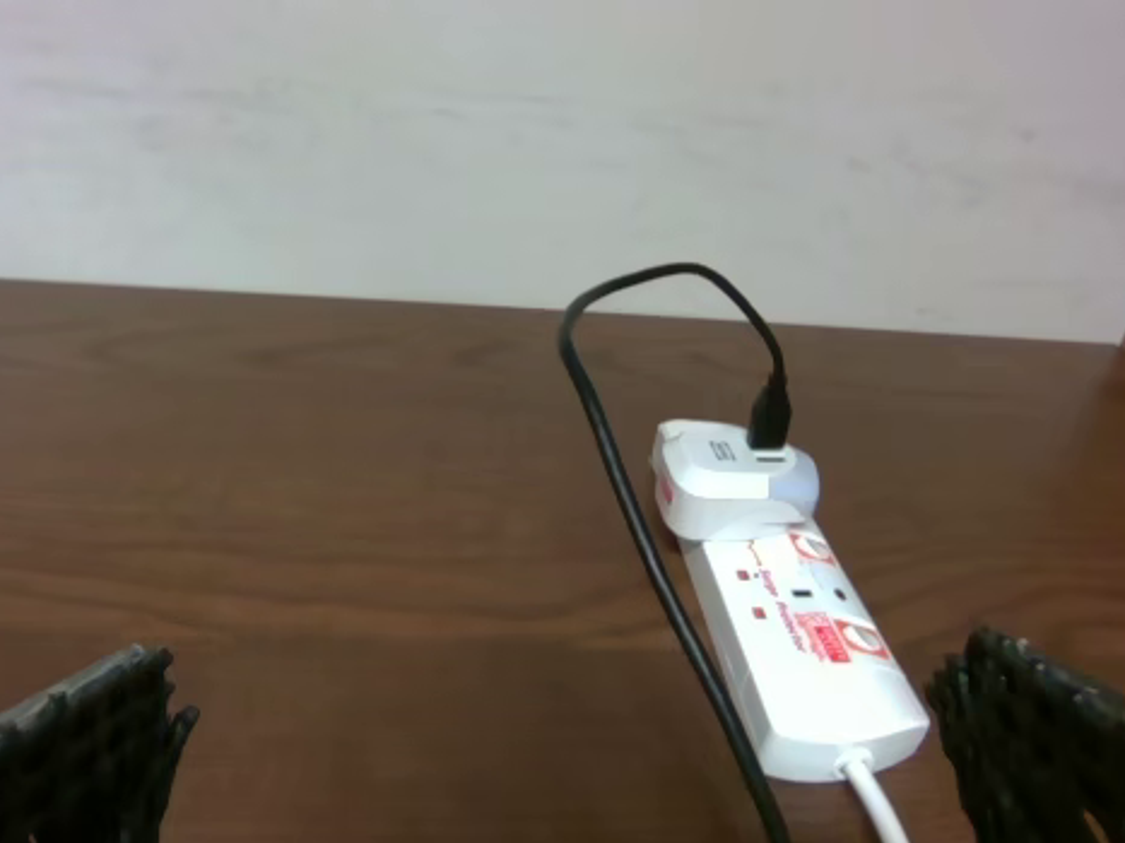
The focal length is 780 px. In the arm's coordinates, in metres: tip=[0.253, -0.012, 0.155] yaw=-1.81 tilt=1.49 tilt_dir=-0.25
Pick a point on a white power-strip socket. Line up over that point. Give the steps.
White power-strip socket: pixel (810, 639)
Where the gripper would land: below the picture
Error right in the picture ≈ 0.114 m
Error up in the picture ≈ 0.157 m
Picture right, in the arm's axes = (cos(yaw), sin(yaw)) = (cos(-1.81), sin(-1.81)) = (-0.237, -0.972)
Picture up, in the arm's axes = (-sin(yaw), cos(yaw)) = (0.972, -0.237)
Move = error right * picture right + error up * picture up = 0.114 * (-0.237, -0.972) + 0.157 * (0.972, -0.237) = (0.126, -0.148) m
Target = tip + move = (0.253, -0.012) + (0.126, -0.148) = (0.379, -0.160) m
Distance to move = sqrt(0.126^2 + (-0.148)^2) = 0.194 m
Already lined up (within 0.02 m)? 0.194 >= 0.02, so no
